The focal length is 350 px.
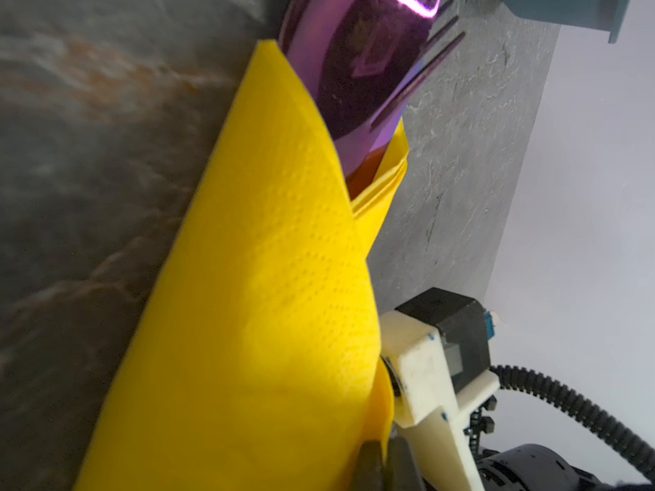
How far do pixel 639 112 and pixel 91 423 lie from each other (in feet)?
2.057

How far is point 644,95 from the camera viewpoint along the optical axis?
1.397ft

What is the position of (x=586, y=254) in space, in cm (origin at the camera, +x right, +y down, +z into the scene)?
(40.9, 1.2, 50.1)

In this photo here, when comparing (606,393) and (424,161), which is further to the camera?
(606,393)

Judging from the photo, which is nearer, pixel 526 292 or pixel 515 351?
pixel 526 292

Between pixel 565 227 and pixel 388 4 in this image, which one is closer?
pixel 388 4

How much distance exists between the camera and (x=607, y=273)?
0.491m

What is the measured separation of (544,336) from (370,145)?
0.627 meters

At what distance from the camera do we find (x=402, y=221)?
17.4 cm

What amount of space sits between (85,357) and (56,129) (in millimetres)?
38

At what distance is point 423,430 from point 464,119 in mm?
166

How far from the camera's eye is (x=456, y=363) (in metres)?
0.125

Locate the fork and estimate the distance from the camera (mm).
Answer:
[401, 97], 94 mm

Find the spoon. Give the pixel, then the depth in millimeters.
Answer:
(359, 50), 83 millimeters

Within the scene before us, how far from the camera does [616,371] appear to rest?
1.672ft

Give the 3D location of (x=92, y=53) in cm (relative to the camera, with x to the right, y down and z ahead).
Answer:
(-3.5, -2.7, 6.0)

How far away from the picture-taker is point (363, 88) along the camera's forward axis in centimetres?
8.7

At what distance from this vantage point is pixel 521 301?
0.575 metres

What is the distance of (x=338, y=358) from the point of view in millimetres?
77
